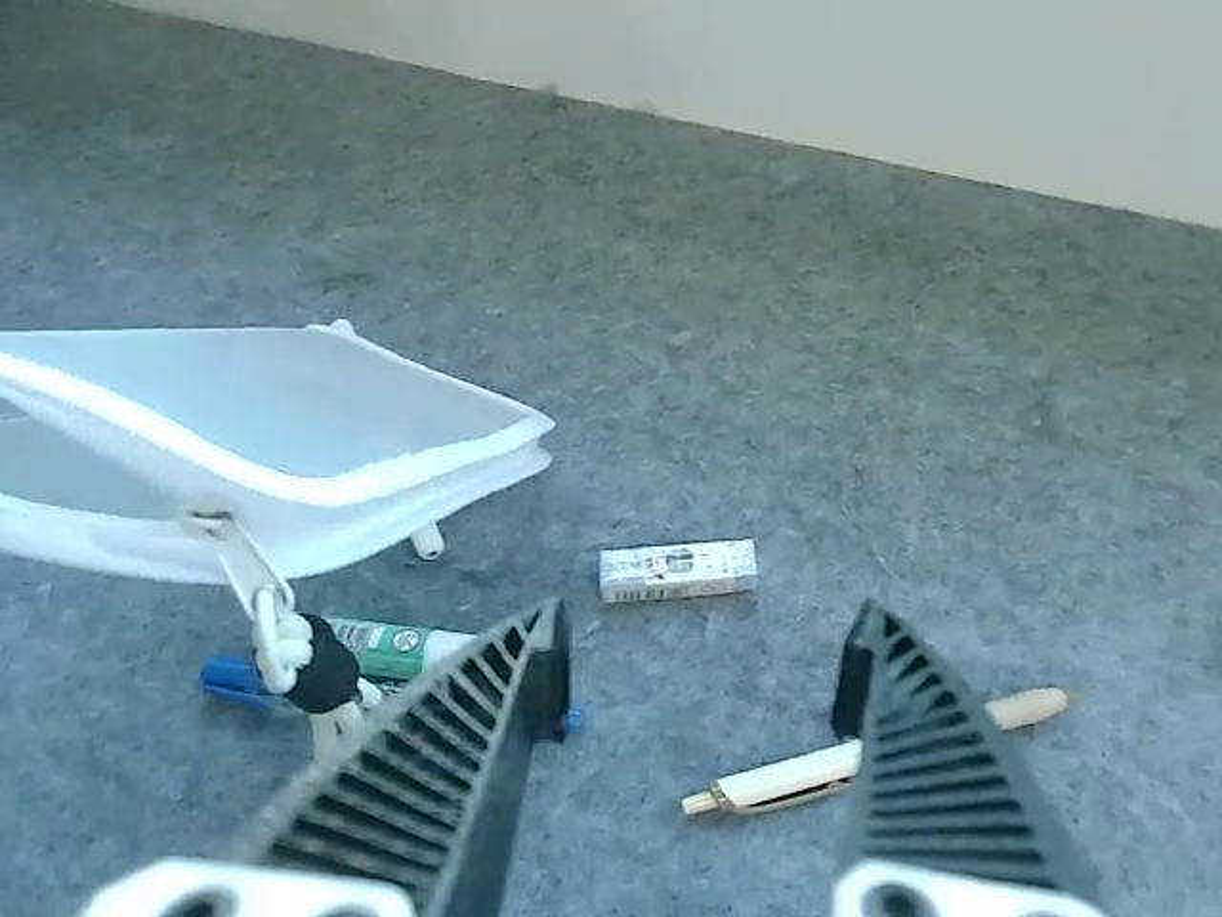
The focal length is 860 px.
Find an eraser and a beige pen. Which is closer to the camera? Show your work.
Eraser: at (680, 572), depth: about 32.6 cm
Beige pen: at (793, 776), depth: about 28.9 cm
Depths: 28.9 < 32.6
Closer: beige pen
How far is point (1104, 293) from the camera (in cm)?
42.3
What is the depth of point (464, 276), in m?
0.442
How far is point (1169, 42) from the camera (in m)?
0.401
